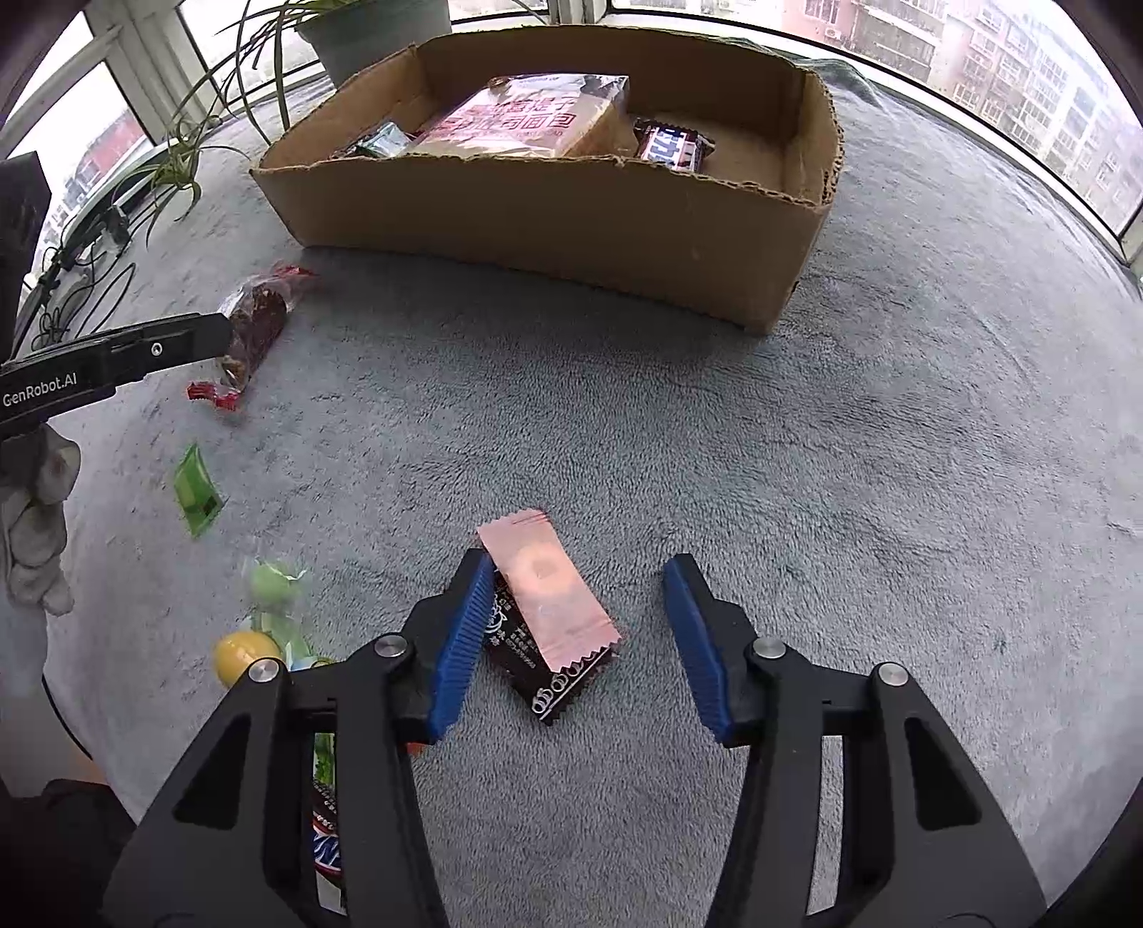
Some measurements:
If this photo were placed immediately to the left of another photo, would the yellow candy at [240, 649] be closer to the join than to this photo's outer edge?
No
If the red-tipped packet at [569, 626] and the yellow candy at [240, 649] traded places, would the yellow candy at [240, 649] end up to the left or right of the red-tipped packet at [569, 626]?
Right
